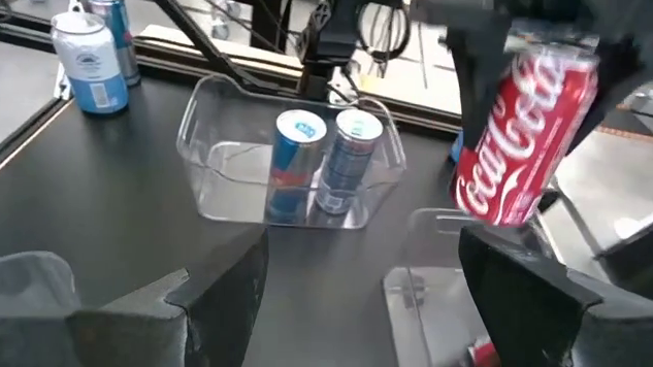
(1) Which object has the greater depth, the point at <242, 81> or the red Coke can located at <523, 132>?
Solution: The point at <242, 81> is farther.
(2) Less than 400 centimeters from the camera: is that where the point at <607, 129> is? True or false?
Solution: True.
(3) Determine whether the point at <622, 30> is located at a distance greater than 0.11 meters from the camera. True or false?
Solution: True.
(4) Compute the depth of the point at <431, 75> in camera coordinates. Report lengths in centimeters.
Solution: It's 274.5 centimeters away.
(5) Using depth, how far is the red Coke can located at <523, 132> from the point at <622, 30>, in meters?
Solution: ~0.073 meters
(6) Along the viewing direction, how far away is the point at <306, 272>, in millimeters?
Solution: Maybe 391 millimeters.
